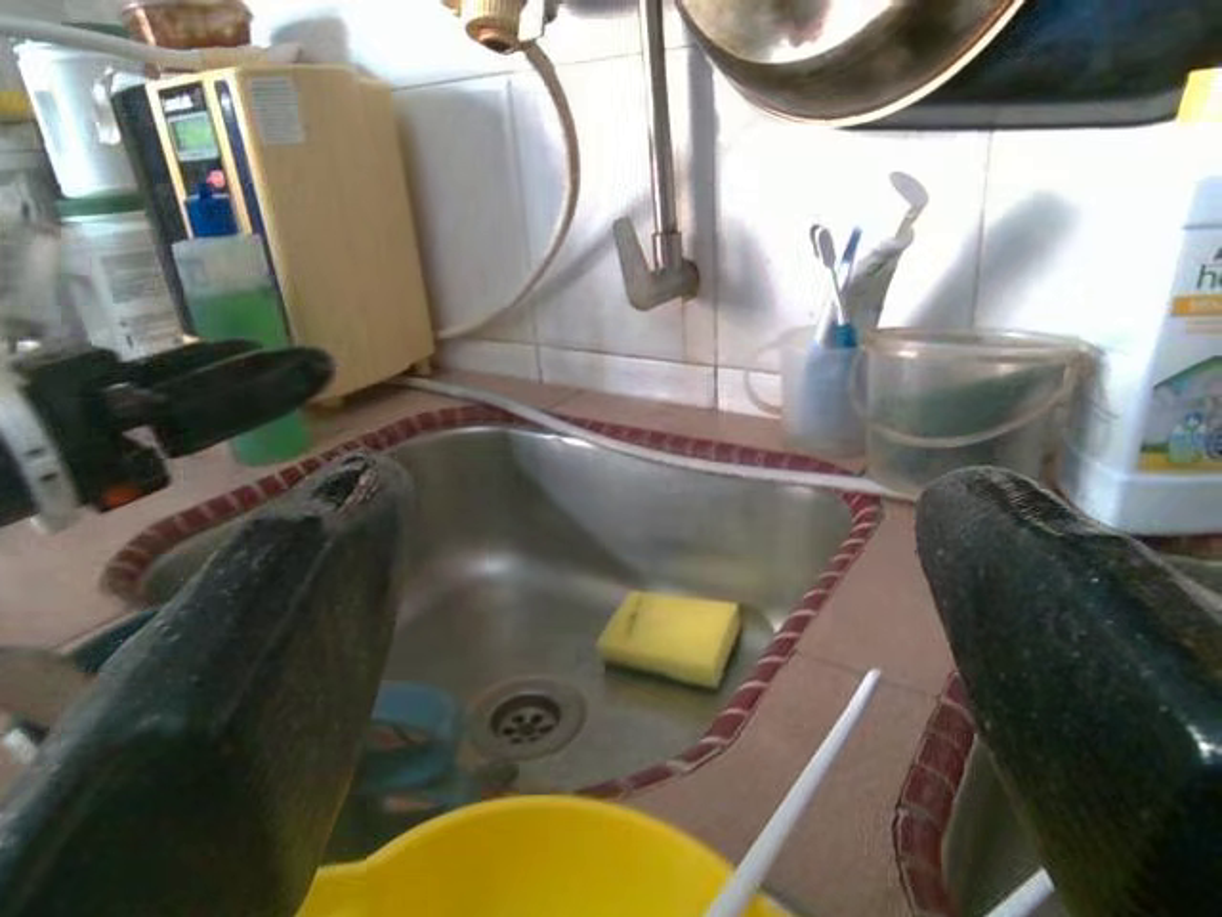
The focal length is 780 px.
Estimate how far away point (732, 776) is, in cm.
28.0
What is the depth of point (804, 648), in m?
0.347
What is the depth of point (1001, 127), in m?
0.456
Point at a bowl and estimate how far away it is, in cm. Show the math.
Location: (535, 862)
Edge pixels: (369, 855), (720, 855)
Size in the image = 720 − 369 = 351 px
True size ≈ 8.1 cm
Distance = focal length × true size / size in the image = 780 × 8.1 / 351 = 18.0 cm
